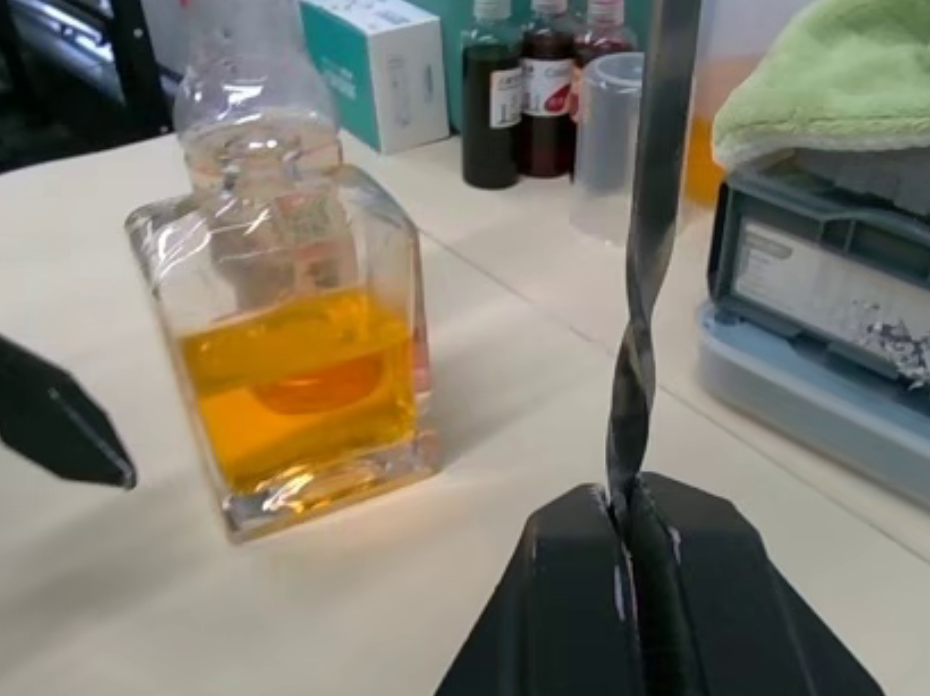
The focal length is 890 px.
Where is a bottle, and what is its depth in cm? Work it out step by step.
Pixel: (491, 44)
Edge pixels: (463, 61), (520, 61)
Size in pixels = 520 - 463 = 57 px
Actual size ≈ 3.4 cm
Depth = focal length * actual size / size in pixels = 890 * 3.4 / 57 = 53.1 cm
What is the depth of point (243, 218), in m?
0.292
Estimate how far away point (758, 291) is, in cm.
38.7
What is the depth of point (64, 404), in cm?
23.1
